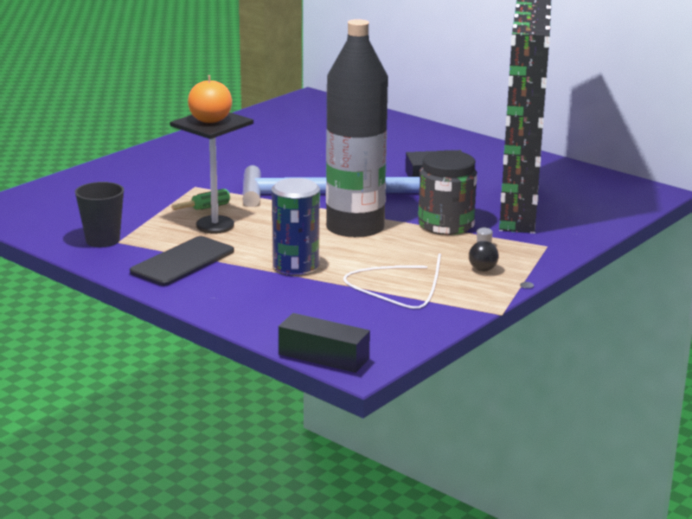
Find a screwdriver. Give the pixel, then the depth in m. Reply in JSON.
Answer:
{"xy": [204, 201], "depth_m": 2.068}

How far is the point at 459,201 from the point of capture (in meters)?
1.98

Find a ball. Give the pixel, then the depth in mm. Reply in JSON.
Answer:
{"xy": [483, 256], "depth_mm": 1864}

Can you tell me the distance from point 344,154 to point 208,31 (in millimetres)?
4127

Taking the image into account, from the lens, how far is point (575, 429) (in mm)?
2489

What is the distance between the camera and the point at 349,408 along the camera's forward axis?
1.60m

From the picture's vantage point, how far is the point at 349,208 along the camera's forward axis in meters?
1.97

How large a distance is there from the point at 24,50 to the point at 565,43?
12.553 feet

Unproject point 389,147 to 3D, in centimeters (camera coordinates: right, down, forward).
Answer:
(7.6, -19.4, 234.4)

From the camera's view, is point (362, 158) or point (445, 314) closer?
point (445, 314)

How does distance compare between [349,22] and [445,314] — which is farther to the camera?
[349,22]

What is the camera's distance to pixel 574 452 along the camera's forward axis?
2508 mm

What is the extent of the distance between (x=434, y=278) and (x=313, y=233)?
17.8cm

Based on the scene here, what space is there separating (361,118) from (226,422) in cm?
125.9

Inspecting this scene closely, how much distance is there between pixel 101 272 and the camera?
187.5cm

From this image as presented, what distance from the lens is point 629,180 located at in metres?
2.22

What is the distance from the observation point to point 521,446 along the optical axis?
101.96 inches

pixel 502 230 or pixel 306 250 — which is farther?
pixel 502 230

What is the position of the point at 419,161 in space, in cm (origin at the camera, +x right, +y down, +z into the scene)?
(11.9, -15.8, 218.7)
